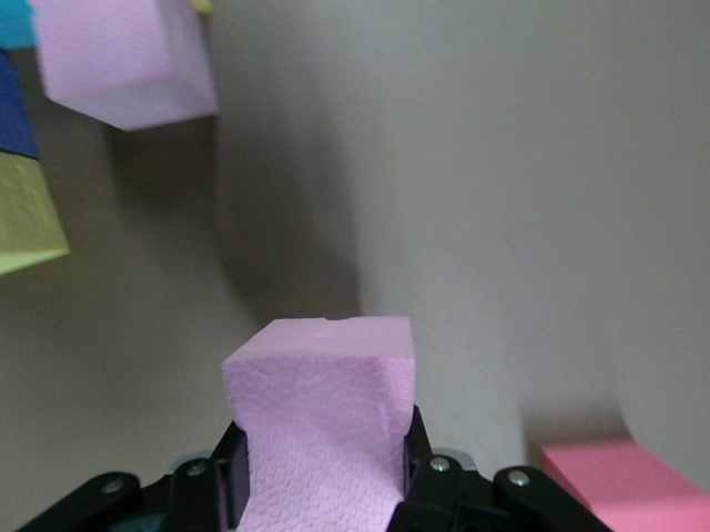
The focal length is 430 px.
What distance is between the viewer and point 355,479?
0.13 meters

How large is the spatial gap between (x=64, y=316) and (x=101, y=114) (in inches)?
5.02

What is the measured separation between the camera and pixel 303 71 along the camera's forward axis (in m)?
0.25

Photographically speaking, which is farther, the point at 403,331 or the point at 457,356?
the point at 457,356

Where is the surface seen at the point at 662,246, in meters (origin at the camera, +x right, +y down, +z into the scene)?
(0.186, -0.013, 0.258)

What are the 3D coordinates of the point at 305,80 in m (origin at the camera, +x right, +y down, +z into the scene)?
(-0.031, -0.112, 0.254)

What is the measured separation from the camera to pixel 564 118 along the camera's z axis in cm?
25.4

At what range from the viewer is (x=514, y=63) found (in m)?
0.25

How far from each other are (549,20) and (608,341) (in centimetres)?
19.7

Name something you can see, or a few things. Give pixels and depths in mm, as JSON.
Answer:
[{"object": "block", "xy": [323, 421], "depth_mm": 132}]

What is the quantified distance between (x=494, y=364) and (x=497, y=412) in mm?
31

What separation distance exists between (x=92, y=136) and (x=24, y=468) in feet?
0.70

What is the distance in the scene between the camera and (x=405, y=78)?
254 mm

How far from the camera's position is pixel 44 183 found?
25.6 centimetres

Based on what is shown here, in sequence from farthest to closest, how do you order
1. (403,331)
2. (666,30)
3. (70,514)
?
1. (666,30)
2. (403,331)
3. (70,514)

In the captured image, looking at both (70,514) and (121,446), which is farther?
(121,446)

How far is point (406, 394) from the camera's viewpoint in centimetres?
13.0

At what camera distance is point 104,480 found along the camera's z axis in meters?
0.10
